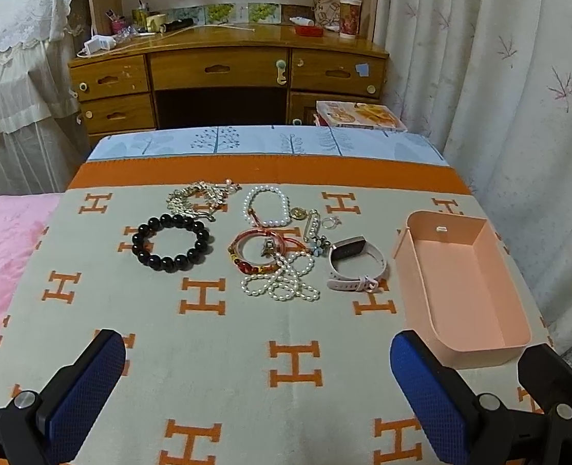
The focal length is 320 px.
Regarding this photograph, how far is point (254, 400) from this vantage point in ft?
0.775

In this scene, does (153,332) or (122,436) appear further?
(153,332)

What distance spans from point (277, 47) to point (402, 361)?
3.521 feet

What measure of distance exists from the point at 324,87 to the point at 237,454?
110.0 centimetres

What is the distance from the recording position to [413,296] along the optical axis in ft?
0.959

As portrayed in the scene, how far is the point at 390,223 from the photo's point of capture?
1.323 ft

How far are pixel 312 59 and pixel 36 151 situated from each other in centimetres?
116.6

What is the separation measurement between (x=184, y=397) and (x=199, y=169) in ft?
1.099

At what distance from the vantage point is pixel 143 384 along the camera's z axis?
9.20 inches

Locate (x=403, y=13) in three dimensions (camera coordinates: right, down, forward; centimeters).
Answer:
(42.9, -75.9, 84.9)

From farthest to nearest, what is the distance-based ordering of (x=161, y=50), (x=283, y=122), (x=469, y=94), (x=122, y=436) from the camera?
(x=283, y=122)
(x=161, y=50)
(x=469, y=94)
(x=122, y=436)

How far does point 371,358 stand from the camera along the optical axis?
0.886 feet

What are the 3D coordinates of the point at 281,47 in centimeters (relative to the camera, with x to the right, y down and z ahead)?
(-0.3, -62.6, 93.7)

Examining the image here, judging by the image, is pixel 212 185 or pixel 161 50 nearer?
pixel 212 185

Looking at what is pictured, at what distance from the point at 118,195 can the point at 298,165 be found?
0.277 meters

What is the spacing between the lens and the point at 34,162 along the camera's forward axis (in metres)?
1.026

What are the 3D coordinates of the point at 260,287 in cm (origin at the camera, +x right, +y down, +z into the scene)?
(-2.6, 5.6, 32.0)

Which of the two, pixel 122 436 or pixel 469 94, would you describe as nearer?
pixel 122 436

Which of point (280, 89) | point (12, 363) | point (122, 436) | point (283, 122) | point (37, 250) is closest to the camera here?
point (122, 436)

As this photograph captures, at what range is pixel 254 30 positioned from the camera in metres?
1.098

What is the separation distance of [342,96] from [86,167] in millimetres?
902

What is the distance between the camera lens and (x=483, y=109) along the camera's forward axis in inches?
22.07

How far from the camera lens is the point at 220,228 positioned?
1.235 ft
